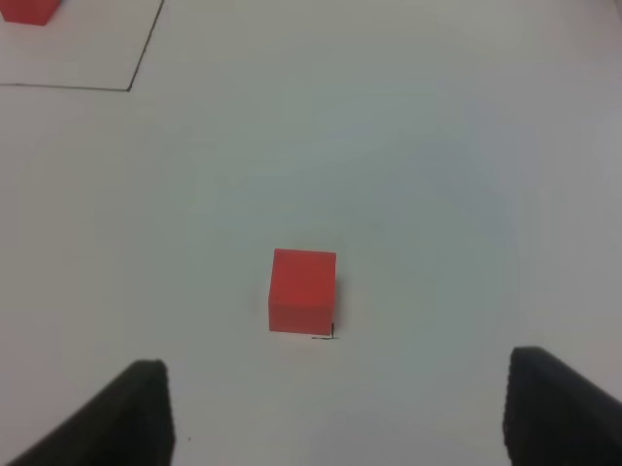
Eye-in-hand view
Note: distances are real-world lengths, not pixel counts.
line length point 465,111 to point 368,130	9.2 cm.
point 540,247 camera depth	44.2 cm.
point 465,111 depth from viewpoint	52.7 cm.
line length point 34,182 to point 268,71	22.2 cm.
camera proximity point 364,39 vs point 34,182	Point 34,182.
